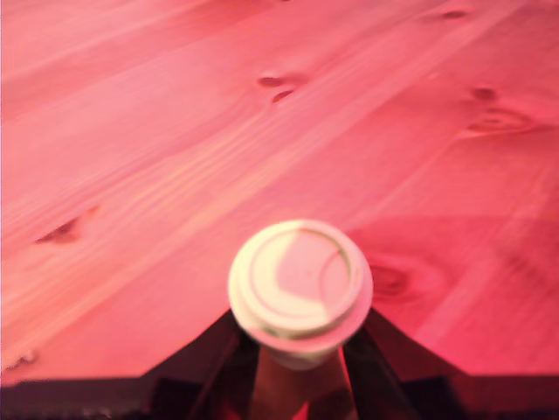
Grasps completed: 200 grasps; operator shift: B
how far away is the spot at (299, 285) from the spot at pixel (14, 104)
[millimeters] 225 mm.
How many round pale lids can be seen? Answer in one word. One
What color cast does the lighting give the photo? The lighting gives the photo a strong pinkish-red cast.
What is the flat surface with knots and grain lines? It is a wooden surface, such as a tabletop, made of planks.
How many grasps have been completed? 200 grasps
What's the depth to the spot at pixel (312, 194)? [millimeters] 183 mm.
Looking at this photo, what's the depth of the spot at (299, 285)? [millimeters] 90 mm.
